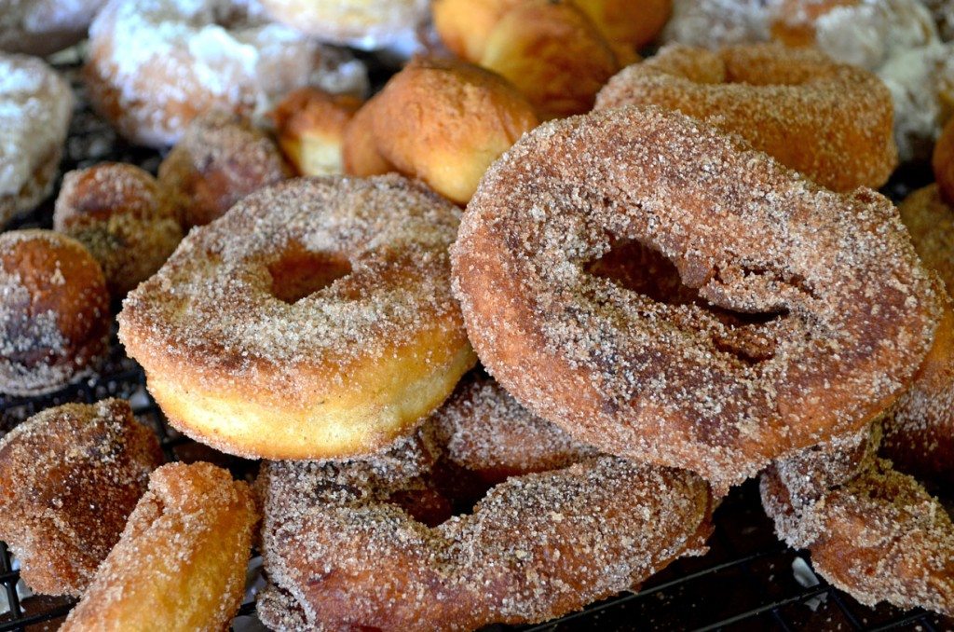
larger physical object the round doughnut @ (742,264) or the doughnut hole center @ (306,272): the round doughnut
